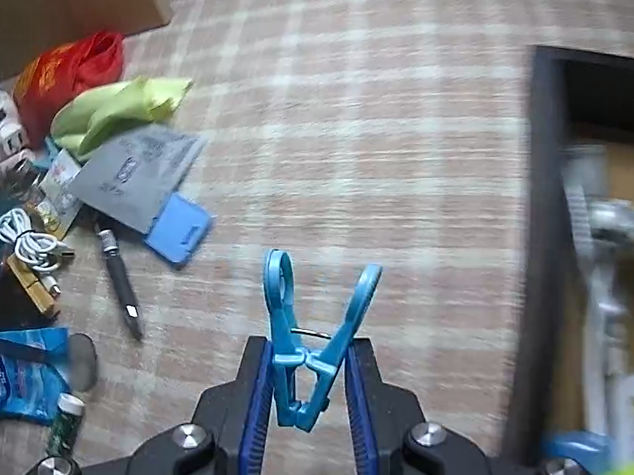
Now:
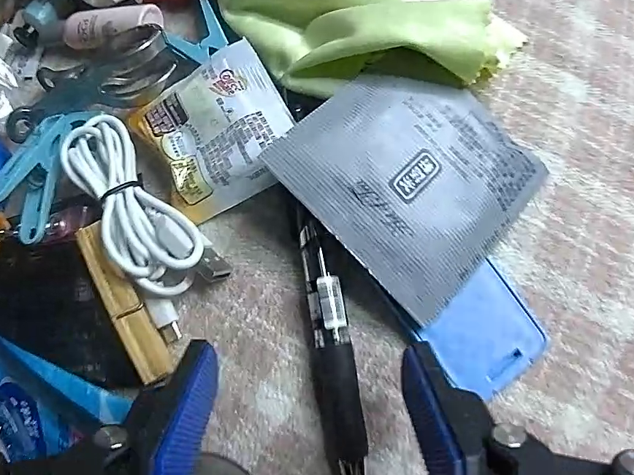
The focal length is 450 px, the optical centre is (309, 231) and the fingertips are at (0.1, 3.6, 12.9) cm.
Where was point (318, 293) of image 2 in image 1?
[103, 239]
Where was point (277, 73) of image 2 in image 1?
[77, 157]
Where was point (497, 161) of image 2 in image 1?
[167, 146]
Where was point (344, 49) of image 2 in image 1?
[92, 132]
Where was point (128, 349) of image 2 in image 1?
[34, 301]
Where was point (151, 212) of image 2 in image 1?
[35, 238]
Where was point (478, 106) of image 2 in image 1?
[158, 127]
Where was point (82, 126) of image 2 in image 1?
[4, 217]
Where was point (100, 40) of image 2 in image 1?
[5, 176]
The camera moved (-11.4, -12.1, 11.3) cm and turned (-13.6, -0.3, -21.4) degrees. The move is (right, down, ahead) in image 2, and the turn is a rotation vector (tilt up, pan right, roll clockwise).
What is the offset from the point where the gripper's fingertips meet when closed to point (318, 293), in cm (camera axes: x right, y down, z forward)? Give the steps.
Match in image 1: (103, 239)
Lens distortion: large, but it mostly cancels out here
Without the rotation = (103, 239) rotated by (13.6, 0.3, 21.4) degrees = (129, 53)
Parallax in y = 53 - 293 = -240 px
Pixels from centre = 53 - 231 = -178 px
Depth = (focal length × move down - pixels from centre × move ahead) / parallax = (450 × (-12.1) - (-178) × 11.3) / (-240) = (-5445 - (-2011.4)) / (-240) = -3433.6 / (-240) = 14.3 cm
Right of the camera = (x - centre x) × depth / focal length = (318 - 309) × 14.3 / 450 = 0.3 cm
Down from the camera = (y - centre y) × depth / focal length = (293 - 231) × 14.3 / 450 = 2.0 cm
Offset = (right, down, depth) - fingertips = (0.3, 2.0, 14.3) - (0.1, 3.6, 12.9) = (0.2, -1.6, 1.4) cm
Between the fingers? no
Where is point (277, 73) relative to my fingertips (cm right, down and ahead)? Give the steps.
Match in image 1: (77, 157)
Lens distortion: too large to triangulate
Depth by eye ≈ 15.5 cm
Right of the camera ≈ -1.1 cm
Down from the camera ≈ -5.7 cm
Offset = (right, down, depth) - fingertips = (-1.1, -5.7, 15.5) - (0.1, 3.6, 12.9) = (-1.2, -9.3, 2.6) cm
Between the fingers? no
